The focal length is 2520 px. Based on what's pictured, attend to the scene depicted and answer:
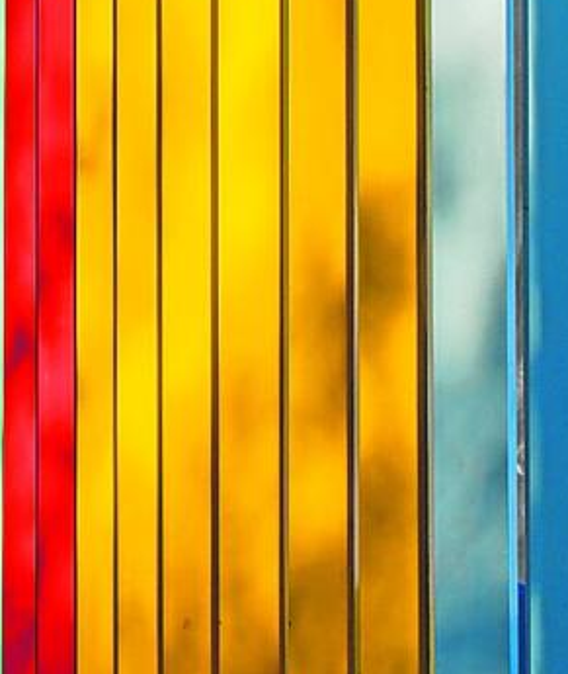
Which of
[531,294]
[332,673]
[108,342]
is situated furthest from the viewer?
[108,342]

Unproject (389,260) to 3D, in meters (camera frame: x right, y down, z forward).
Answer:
(0.13, -0.10, 3.17)

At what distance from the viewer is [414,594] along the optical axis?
3160 mm

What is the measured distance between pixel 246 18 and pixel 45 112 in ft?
2.98

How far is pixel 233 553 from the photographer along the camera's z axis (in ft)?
11.7

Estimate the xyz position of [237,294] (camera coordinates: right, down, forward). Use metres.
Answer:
(-0.07, -0.06, 3.53)

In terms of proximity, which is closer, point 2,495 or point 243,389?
point 243,389

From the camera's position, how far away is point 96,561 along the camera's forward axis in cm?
408

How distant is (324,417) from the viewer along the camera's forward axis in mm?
3357

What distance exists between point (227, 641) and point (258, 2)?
0.90 meters

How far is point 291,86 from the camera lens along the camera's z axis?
11.1 ft

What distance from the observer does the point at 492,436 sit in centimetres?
298

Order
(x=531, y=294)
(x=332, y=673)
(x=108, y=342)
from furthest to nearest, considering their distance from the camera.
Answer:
(x=108, y=342) → (x=332, y=673) → (x=531, y=294)

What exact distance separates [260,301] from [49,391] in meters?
0.90

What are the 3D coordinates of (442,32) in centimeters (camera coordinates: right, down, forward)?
(19, -36, 300)

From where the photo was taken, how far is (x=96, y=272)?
4.07 meters

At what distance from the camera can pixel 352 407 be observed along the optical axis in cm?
355

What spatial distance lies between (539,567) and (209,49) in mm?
1109

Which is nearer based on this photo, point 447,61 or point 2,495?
point 447,61

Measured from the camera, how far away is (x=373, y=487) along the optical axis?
126 inches

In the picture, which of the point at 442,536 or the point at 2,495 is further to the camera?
the point at 2,495

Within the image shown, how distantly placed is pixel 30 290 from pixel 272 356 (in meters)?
1.08

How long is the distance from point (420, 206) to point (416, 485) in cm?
35
